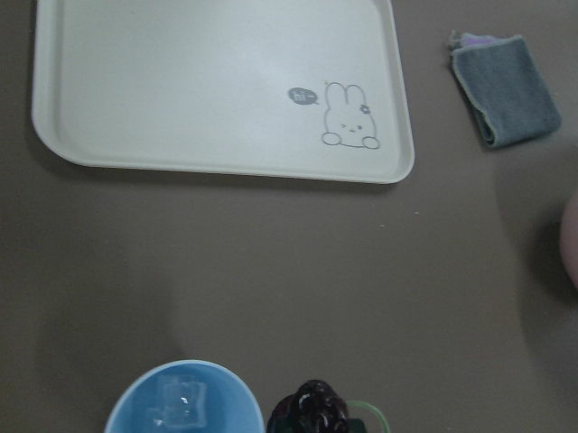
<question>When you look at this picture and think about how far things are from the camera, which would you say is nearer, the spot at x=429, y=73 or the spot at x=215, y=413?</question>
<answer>The spot at x=215, y=413</answer>
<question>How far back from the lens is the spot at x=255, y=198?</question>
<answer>Approx. 33.1 centimeters</answer>
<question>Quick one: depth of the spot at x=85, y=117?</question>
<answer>Approx. 29.3 centimeters</answer>
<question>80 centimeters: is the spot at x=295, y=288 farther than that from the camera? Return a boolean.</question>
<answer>False</answer>
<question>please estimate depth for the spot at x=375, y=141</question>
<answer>Approx. 38.8 centimeters</answer>
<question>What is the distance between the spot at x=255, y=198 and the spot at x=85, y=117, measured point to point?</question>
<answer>Approx. 13.3 centimeters</answer>
